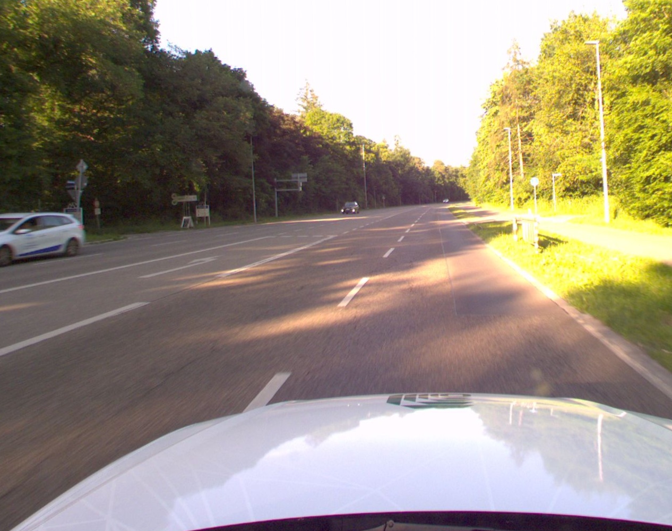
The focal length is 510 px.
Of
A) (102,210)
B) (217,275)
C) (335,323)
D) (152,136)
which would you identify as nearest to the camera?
(335,323)

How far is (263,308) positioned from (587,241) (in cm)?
1174

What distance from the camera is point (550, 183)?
41833 millimetres

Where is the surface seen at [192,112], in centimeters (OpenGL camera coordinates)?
(-1108, 1219, -4232)

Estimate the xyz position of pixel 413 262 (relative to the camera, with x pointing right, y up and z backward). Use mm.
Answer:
(2084, 86, -13307)

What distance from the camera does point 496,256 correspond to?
14068mm

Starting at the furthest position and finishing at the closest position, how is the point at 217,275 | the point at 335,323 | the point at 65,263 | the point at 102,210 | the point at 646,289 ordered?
the point at 102,210
the point at 65,263
the point at 217,275
the point at 646,289
the point at 335,323

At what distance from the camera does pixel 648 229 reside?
1693 centimetres

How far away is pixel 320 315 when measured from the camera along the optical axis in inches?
288

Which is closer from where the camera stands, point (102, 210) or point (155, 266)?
point (155, 266)

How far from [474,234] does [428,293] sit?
15.5 m

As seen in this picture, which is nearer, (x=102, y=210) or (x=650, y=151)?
(x=650, y=151)

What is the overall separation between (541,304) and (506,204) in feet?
189

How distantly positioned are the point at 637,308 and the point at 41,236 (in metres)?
16.8

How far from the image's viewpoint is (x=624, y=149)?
22796 millimetres

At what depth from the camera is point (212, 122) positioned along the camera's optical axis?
40.9 m

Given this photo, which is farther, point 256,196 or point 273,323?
point 256,196

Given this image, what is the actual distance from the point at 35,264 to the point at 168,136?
24.9 meters

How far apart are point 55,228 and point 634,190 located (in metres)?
24.3

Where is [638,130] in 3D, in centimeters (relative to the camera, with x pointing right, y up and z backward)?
(1261, 543, -1916)

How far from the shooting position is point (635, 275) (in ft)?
31.5

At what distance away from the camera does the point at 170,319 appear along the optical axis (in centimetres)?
774

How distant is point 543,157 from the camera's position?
48.5 m
